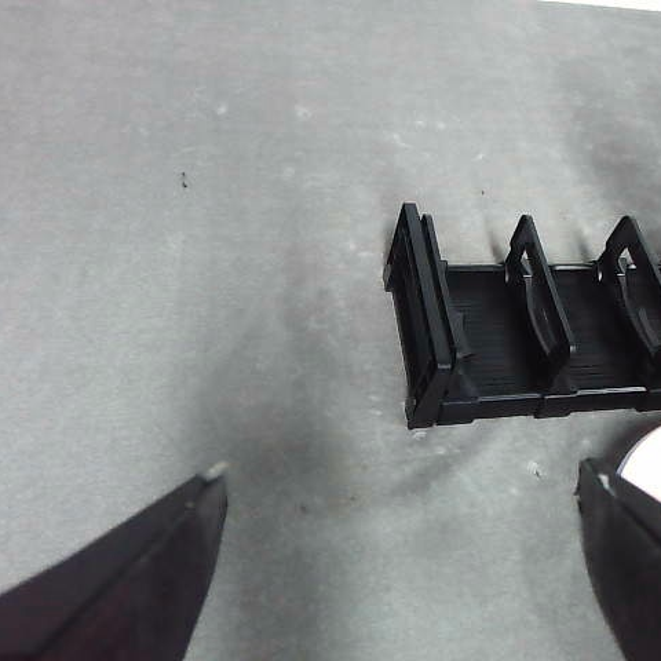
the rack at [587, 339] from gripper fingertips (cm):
33.9
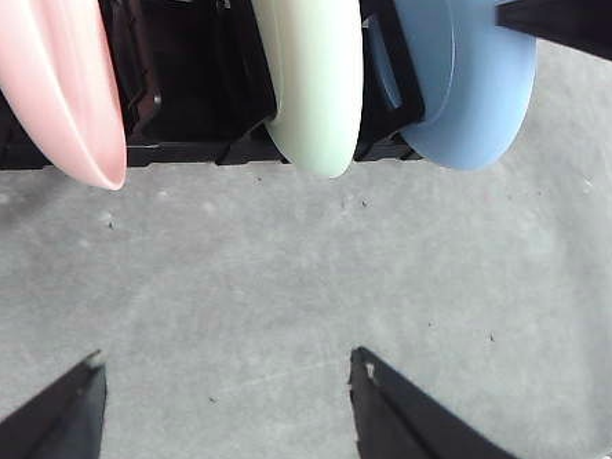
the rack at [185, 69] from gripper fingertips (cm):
32.4
